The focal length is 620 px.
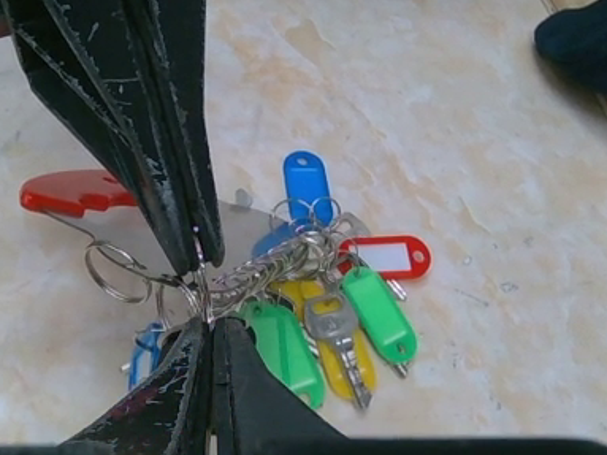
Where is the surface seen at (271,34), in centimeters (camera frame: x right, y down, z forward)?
(-2.0, -11.8, 38.4)

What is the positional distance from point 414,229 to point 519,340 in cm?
7.5

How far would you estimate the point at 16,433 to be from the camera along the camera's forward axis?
21.5cm

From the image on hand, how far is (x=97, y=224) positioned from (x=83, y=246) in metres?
0.015

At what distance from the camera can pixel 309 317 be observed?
0.905 feet

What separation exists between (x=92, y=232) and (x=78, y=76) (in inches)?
4.38

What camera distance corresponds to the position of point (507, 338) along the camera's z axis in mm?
317

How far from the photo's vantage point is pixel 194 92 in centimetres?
14.7

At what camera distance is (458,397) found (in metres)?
0.289

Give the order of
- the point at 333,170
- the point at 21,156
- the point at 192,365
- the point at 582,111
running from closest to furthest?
1. the point at 192,365
2. the point at 21,156
3. the point at 333,170
4. the point at 582,111

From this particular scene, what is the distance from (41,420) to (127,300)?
6.0 centimetres

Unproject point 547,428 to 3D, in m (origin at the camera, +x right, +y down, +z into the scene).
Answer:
(0.112, 0.093, 0.296)

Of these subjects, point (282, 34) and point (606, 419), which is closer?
point (606, 419)

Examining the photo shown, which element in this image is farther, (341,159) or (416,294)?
(341,159)

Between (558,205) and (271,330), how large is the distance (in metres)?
0.209

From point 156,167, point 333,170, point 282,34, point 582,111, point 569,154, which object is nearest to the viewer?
point 156,167

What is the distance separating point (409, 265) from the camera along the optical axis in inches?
12.34

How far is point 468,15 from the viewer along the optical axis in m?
0.465

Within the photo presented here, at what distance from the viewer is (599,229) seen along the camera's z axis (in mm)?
385

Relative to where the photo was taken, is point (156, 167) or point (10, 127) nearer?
point (156, 167)

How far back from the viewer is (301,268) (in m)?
0.278

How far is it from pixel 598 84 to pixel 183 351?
1.260 ft

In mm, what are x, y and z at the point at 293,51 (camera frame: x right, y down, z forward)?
(-7, -107, 382)
